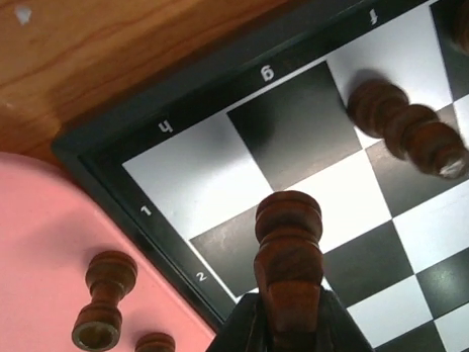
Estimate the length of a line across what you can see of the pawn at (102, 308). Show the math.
True span ~ 3.3 cm
Edges: (92, 351), (117, 252)
Span in the image = sqrt((117 - 92)**2 + (351 - 252)**2) = 102 px
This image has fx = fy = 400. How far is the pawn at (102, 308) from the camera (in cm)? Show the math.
Depth = focal length * true span / span in the image = 400 * 3.3 / 102 = 12.9 cm
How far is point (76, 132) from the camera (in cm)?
10.6
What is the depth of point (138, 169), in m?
0.113
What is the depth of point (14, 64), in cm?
10.8
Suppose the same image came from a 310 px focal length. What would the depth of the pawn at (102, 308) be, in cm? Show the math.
Depth = focal length * true span / span in the image = 310 * 3.3 / 102 = 10.0 cm
